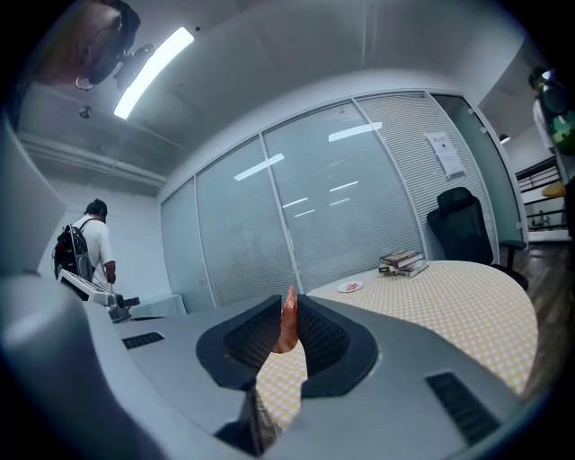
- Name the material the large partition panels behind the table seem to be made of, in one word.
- Glass
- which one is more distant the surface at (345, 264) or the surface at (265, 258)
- That would be the surface at (265, 258).
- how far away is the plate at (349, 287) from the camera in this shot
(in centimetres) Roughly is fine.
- It's roughly 71cm from the lens.
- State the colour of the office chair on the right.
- The office chair is black.
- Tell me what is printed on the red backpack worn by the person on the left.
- The backpack that person is wearing is black, not red.
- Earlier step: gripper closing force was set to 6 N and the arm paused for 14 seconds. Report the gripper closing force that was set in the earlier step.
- The gripper closing force was set to 6 N.
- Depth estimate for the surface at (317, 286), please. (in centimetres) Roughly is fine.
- About 109cm from the camera.
